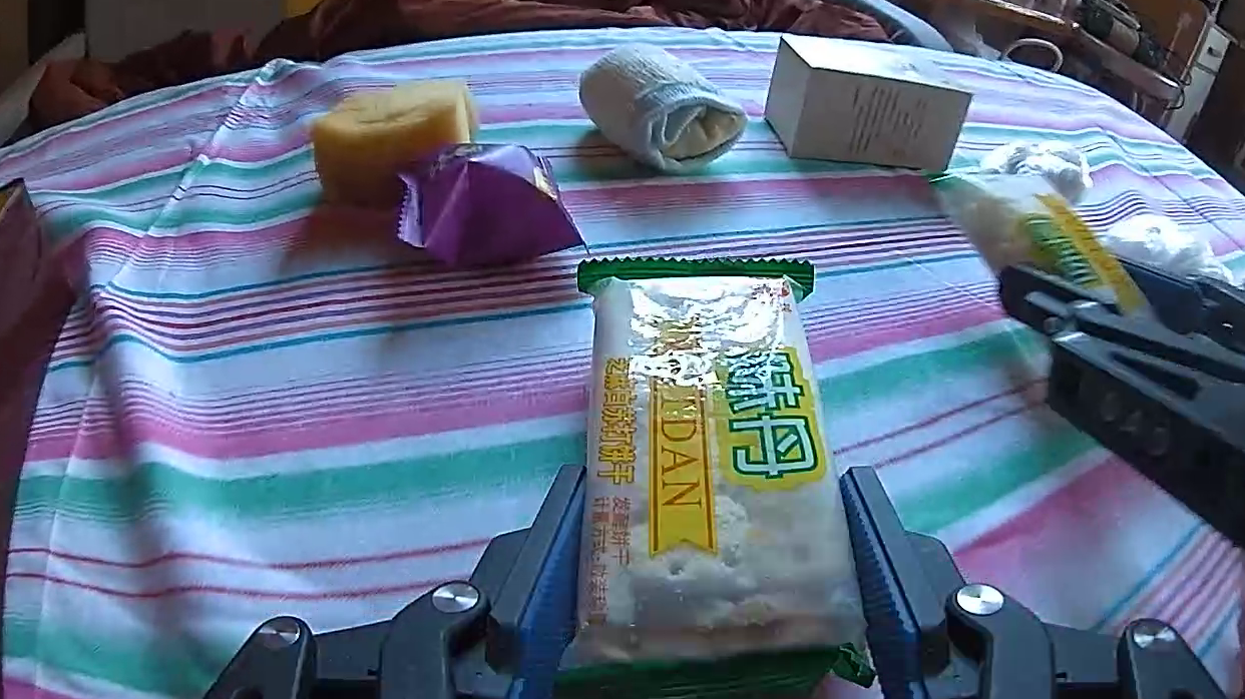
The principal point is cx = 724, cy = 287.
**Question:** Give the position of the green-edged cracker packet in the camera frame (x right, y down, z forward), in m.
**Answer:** (0.000, 0.026, 0.109)

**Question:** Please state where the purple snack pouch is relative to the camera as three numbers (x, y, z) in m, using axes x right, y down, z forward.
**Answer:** (-0.068, -0.030, 0.173)

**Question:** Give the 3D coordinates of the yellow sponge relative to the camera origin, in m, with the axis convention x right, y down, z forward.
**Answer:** (-0.110, -0.063, 0.183)

